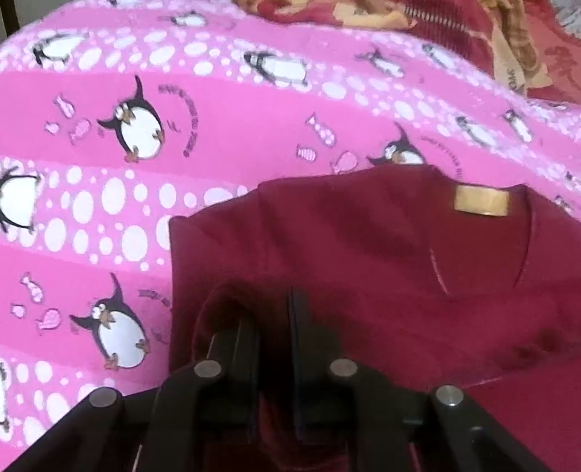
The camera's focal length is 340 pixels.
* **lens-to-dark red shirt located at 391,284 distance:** 21.3 cm
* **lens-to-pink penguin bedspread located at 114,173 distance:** 20.8 cm
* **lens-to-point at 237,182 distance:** 21.7 cm
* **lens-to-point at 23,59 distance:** 19.1 cm
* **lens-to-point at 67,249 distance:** 19.4 cm
